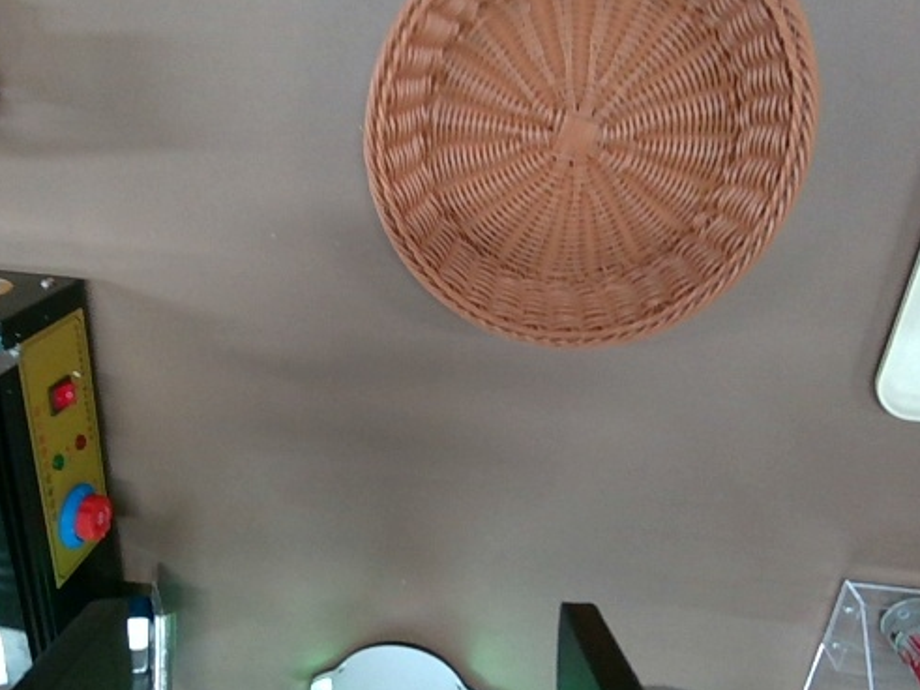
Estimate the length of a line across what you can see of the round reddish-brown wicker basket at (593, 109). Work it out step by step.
Actual span ≈ 28.8 cm
Edges: (366, 133), (812, 133)
Span in the image = 812 − 366 = 446 px
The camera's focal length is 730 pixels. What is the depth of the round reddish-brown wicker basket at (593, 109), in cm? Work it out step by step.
Distance from the camera = focal length × actual span / span in the image = 730 × 28.8 / 446 = 47.1 cm
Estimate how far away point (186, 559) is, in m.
0.75
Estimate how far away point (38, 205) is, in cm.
61.3
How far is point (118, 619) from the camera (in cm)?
14.4
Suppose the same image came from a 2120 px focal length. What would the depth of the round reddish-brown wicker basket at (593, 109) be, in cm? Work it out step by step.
Distance from the camera = focal length × actual span / span in the image = 2120 × 28.8 / 446 = 136.9 cm
